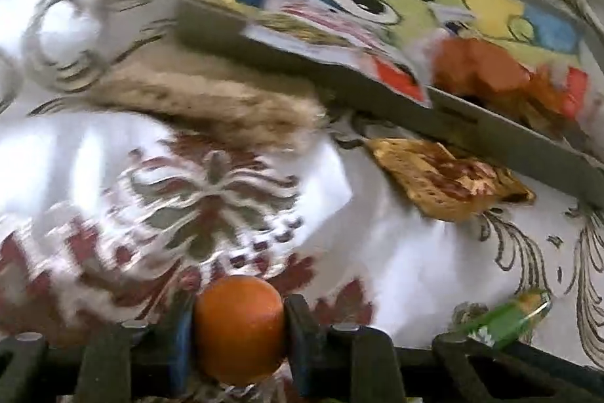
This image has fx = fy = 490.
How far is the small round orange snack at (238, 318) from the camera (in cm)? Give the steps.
True size ~ 2.9 cm
Edges: (237, 275), (242, 385)
Size in the image = sqrt((242 - 237)**2 + (385 - 275)**2) = 110 px
Distance = focal length * true size / size in the image = 490 * 2.9 / 110 = 12.9 cm
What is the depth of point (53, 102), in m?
0.219
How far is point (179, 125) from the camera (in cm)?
21.4
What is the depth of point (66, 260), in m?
0.156
